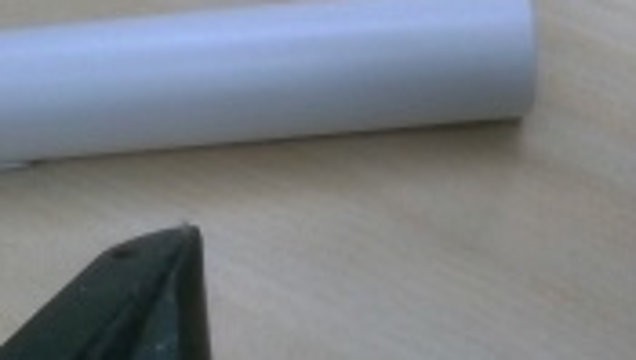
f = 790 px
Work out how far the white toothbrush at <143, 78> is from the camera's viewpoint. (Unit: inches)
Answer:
about 6.0 inches
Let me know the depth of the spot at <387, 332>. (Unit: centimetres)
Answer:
about 13.9 centimetres
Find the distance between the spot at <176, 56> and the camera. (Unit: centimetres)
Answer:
about 15.3 centimetres
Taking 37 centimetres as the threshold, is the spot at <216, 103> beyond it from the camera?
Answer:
no
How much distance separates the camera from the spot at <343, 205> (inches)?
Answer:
about 6.1 inches
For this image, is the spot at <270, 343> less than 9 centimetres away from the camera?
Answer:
no
